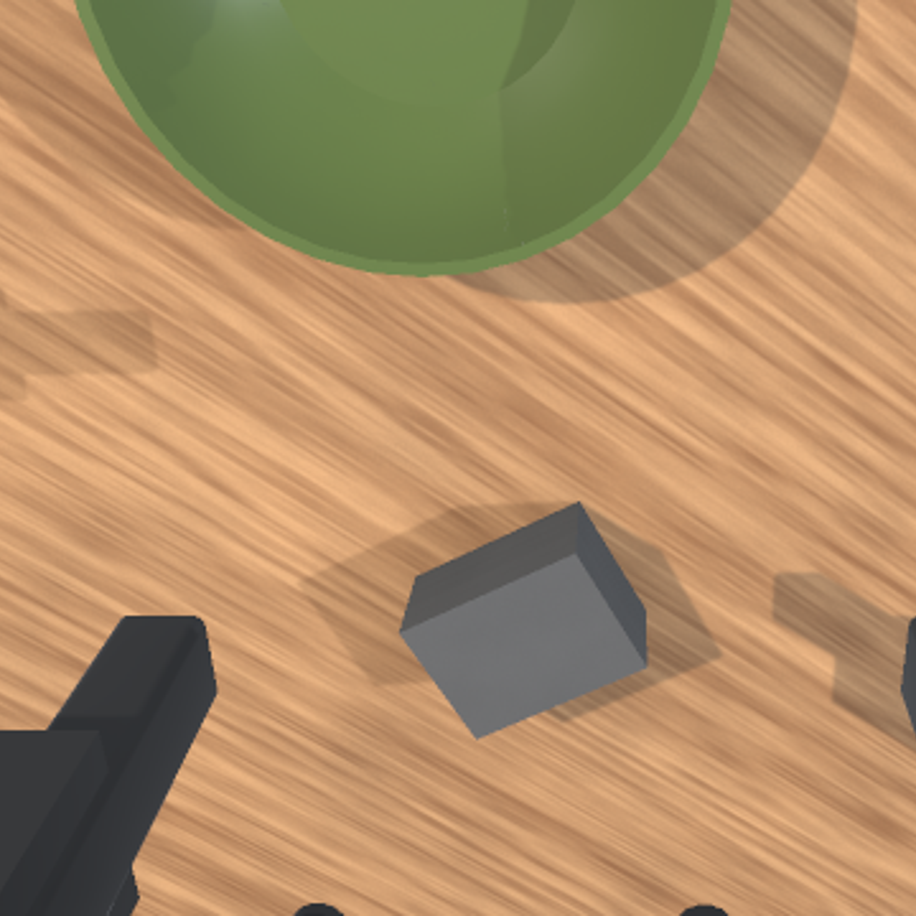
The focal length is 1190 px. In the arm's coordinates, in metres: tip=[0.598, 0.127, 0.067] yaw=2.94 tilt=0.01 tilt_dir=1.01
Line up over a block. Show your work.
Block: pixel (525, 622)
Going straight down, the gripper lands at: (585, 329)
Gap right in the image ≈ -0.016 m
Gap up in the image ≈ -0.071 m
Image right, in the arm's axes = (cos(yaw), sin(yaw)) = (cos(2.94), sin(2.94)) = (-0.980, 0.200)
Image up, in the arm's axes = (-sin(yaw), cos(yaw)) = (-0.200, -0.980)
Move = gap right × image right + gap up × image up = -0.016 × (-0.980, 0.200) + (-0.071) × (-0.200, -0.980) = (0.030, 0.066) m
New position = tip + move = (0.598, 0.127) + (0.030, 0.066) = (0.628, 0.193) m
Length of the move = √(0.030² + 0.066²) = 0.072 m
Already lined up (within 0.02 m)? 0.072 ≥ 0.02, so no
